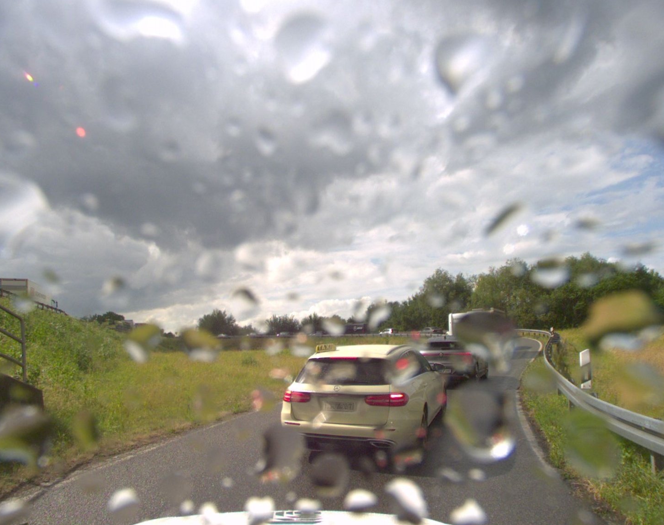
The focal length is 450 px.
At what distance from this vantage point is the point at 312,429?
17.4 ft

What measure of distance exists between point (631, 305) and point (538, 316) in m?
11.5

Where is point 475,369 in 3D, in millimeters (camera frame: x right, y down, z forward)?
(3982, 3048, 12855)

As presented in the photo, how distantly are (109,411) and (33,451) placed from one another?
3308 millimetres

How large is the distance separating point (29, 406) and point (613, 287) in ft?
222

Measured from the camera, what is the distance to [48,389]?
7774 millimetres

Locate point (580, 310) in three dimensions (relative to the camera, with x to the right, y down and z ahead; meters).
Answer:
(36.01, 7.55, 70.62)

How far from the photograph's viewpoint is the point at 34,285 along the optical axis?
41689mm

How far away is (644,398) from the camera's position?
33.8 feet

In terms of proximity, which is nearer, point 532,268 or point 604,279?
point 604,279

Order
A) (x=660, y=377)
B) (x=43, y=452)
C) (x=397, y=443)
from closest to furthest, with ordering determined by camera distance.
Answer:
(x=397, y=443), (x=43, y=452), (x=660, y=377)

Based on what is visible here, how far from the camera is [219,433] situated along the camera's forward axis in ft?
23.0

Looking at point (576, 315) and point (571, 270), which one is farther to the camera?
point (571, 270)

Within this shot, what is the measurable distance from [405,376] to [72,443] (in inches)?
207

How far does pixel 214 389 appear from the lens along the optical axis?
13.9 m

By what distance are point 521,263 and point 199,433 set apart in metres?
73.2

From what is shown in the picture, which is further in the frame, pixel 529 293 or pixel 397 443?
pixel 529 293

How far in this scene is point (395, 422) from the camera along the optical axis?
5165mm

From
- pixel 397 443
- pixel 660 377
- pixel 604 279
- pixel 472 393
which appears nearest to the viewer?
pixel 397 443

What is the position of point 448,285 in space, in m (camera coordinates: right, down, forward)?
(19.47, 4.34, 80.70)

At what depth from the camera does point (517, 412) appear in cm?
875

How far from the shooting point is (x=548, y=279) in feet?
234

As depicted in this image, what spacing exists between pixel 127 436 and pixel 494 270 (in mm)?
74631
